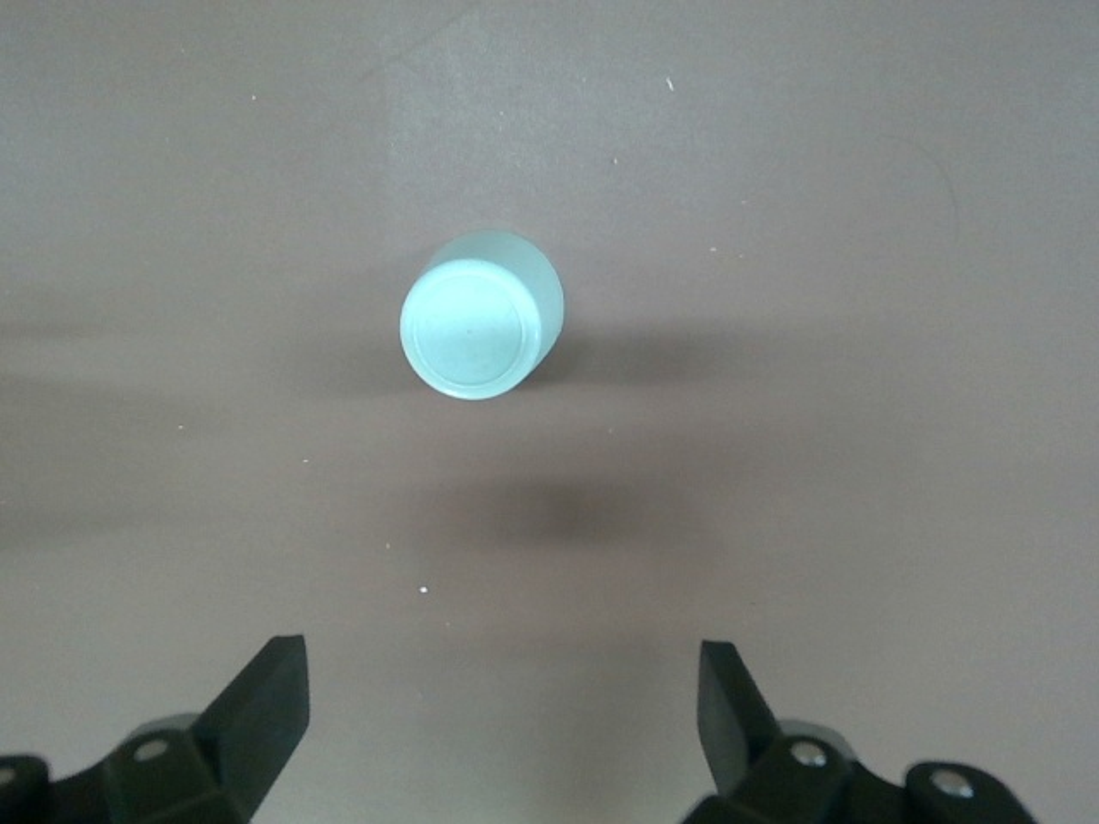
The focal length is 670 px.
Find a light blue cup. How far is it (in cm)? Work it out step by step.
Position in the image: (483, 316)
Endpoints: (428, 268), (536, 363)
Apparent size = √((536 − 428)² + (363 − 268)²) = 144 px
Real size ≈ 5.7 cm
Distance from the camera = focal length × real size / apparent size = 670 × 5.7 / 144 = 26.5 cm
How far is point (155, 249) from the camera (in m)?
0.336
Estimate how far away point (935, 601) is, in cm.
38.7
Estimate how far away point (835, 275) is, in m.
0.334
